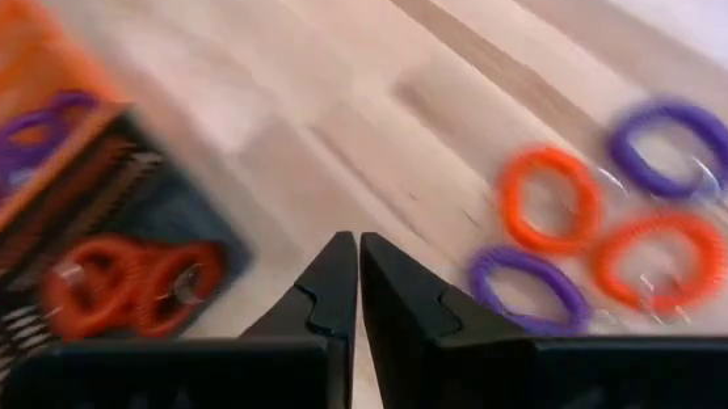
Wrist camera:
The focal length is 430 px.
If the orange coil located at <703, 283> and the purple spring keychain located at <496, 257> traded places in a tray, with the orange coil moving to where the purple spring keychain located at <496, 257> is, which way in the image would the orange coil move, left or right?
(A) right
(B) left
(B)
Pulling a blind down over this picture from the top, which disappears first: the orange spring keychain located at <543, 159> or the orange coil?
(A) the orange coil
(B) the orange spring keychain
(B)
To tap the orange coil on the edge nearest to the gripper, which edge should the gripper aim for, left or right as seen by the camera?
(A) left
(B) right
(A)
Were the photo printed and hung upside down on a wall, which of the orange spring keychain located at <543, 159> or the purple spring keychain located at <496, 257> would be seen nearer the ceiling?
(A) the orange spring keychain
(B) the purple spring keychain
(B)
